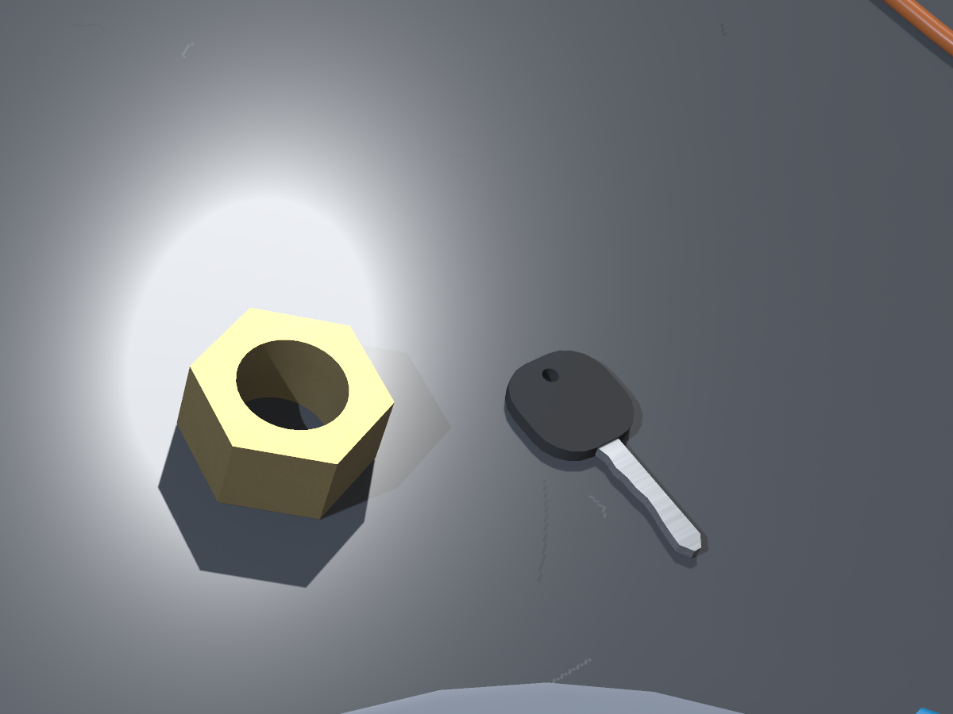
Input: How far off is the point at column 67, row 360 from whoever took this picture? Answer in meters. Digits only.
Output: 0.53
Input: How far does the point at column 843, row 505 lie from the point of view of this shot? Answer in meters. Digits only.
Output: 0.55
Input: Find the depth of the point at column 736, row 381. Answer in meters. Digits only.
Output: 0.57
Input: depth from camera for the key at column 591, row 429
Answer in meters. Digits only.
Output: 0.55
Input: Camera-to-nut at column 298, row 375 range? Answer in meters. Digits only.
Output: 0.53
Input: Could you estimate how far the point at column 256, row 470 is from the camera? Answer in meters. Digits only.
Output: 0.50
